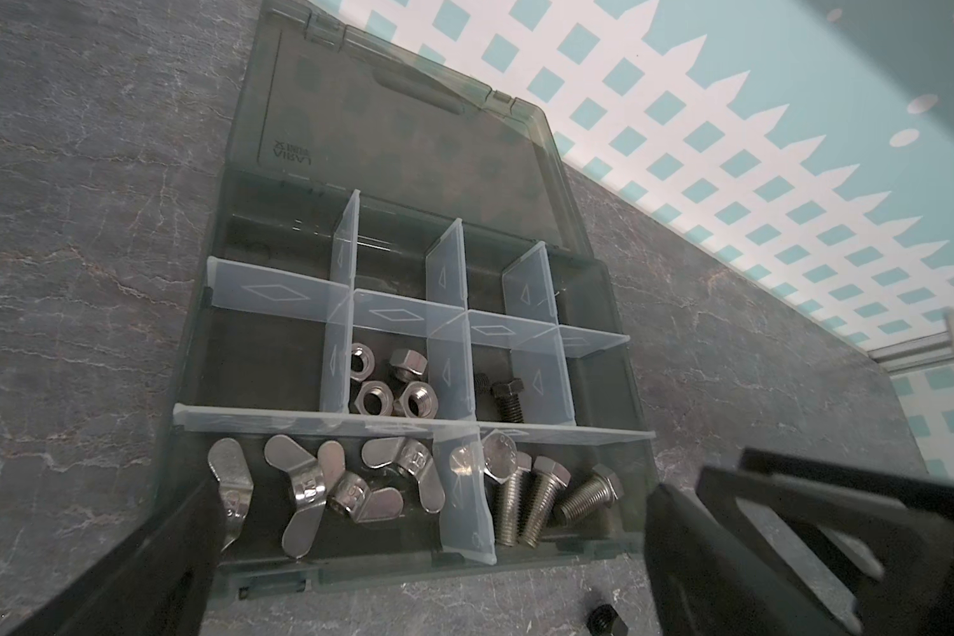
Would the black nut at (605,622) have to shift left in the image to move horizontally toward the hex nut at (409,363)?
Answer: Yes.
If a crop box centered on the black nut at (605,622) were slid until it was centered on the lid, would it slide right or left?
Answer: Left.
